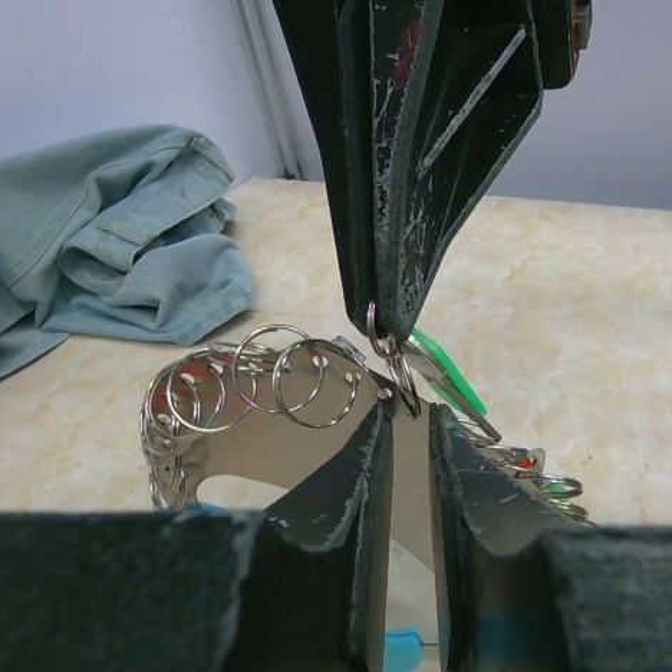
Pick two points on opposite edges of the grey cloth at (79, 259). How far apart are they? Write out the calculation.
True size ~ 17.4 cm
Edge pixels: (51, 146), (98, 334)
Size in the image = sqrt((98 - 51)**2 + (334 - 146)**2) = 194 px
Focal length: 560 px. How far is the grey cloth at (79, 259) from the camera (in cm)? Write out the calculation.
Distance from the camera = focal length * true size / size in the image = 560 * 17.4 / 194 = 50.2 cm
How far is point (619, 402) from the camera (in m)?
0.363
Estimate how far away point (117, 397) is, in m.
0.444
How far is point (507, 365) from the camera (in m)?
0.408
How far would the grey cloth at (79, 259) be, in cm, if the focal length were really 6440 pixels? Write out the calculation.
Distance from the camera = focal length * true size / size in the image = 6440 * 17.4 / 194 = 577.6 cm
